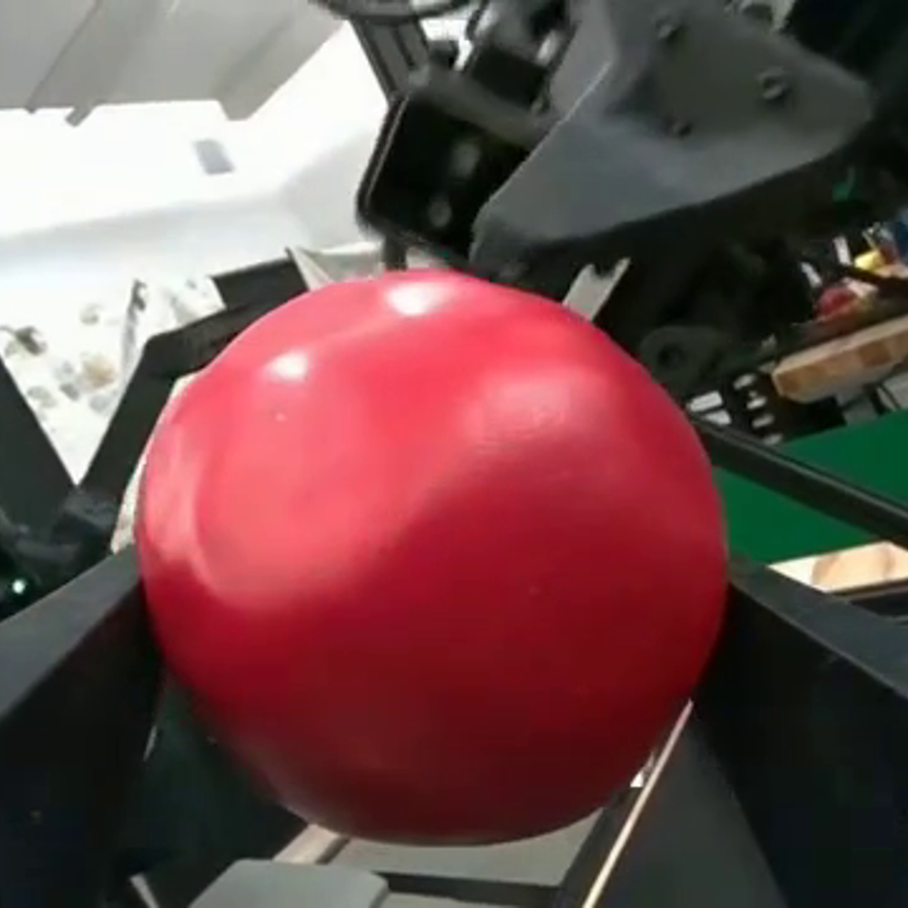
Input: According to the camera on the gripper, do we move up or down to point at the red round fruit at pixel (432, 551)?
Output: Up, in the camera frame.
